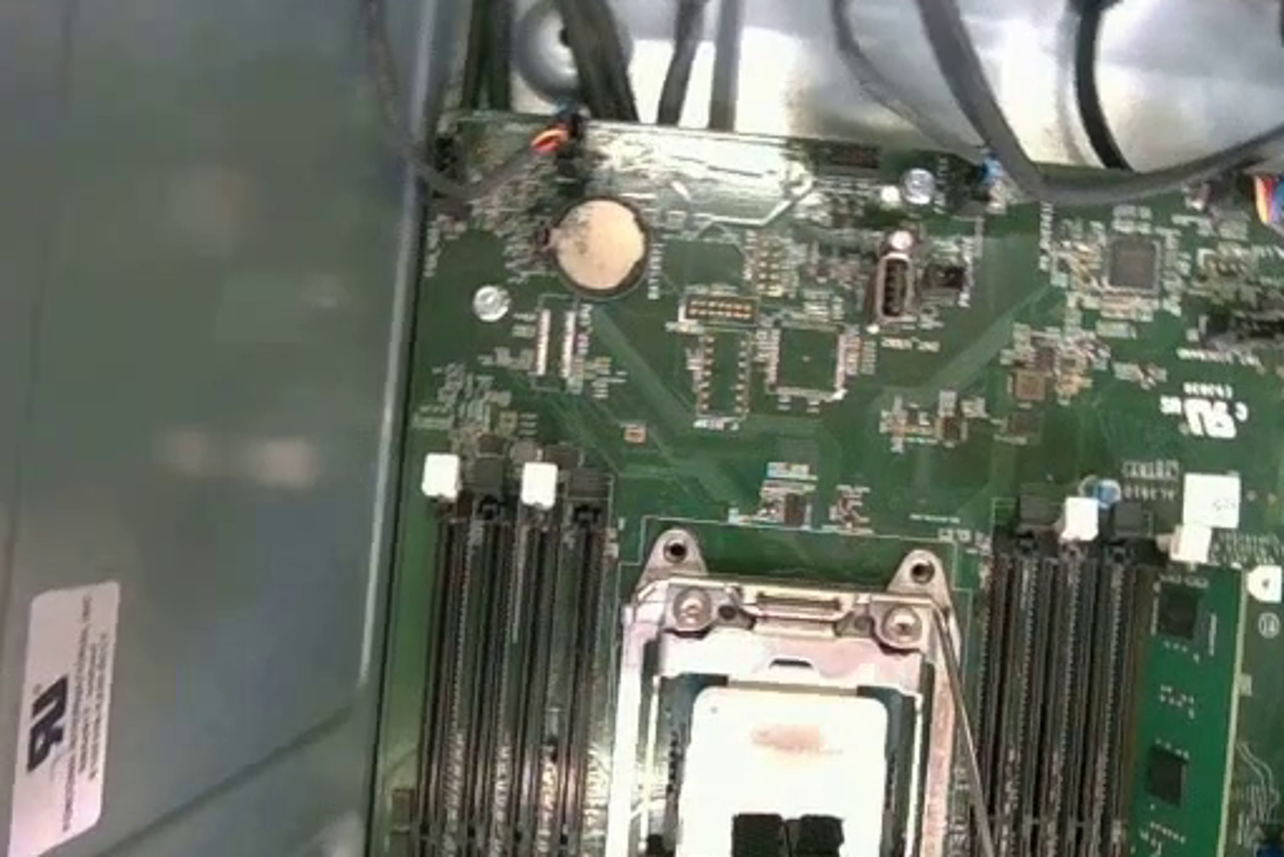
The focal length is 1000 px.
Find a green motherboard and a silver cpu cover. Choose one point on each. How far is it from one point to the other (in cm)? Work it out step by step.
Green motherboard: pixel (1149, 423), depth ≈ 23.0 cm
Silver cpu cover: pixel (770, 699), depth ≈ 21.7 cm
Offset across the image ≈ 10.7 cm
Depth offset = 23.0 - 21.7 = 1.3 cm
Straight-line distance = √(offset across the image² + depth offset²) = √(10.7² + 1.3²) = 10.8 cm
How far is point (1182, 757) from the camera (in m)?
0.205
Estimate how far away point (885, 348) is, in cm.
22.8
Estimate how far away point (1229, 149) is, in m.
0.222
